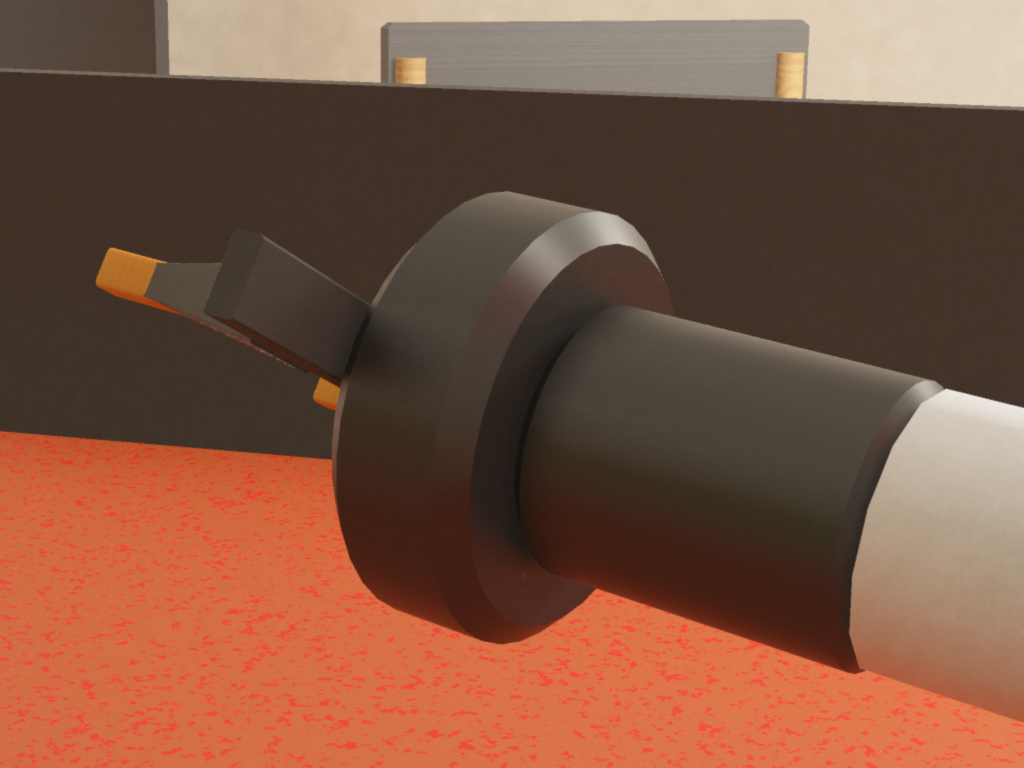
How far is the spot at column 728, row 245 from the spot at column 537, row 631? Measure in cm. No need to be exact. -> approximately 70 cm
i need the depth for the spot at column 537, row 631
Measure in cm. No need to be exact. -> approximately 34 cm
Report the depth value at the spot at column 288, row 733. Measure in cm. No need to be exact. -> approximately 66 cm
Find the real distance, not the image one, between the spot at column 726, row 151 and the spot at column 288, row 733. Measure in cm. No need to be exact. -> approximately 47 cm
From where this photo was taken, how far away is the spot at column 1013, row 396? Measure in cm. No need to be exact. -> approximately 100 cm
